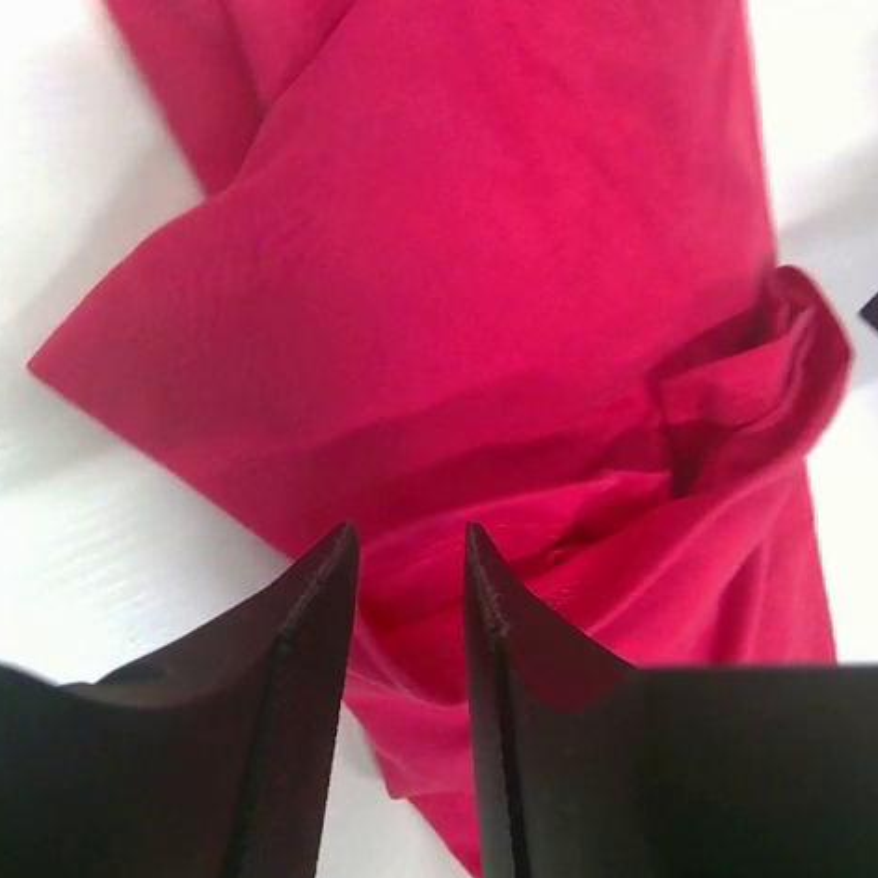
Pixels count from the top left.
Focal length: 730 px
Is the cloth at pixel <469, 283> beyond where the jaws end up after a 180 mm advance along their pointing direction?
No.
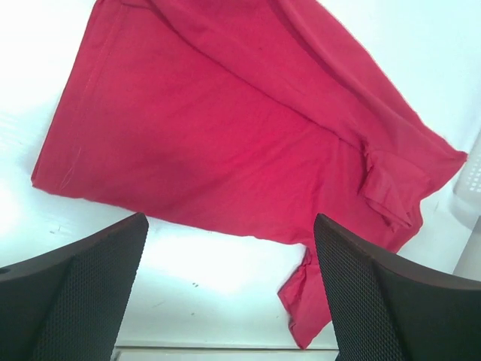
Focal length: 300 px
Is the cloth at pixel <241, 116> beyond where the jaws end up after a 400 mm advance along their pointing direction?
No.
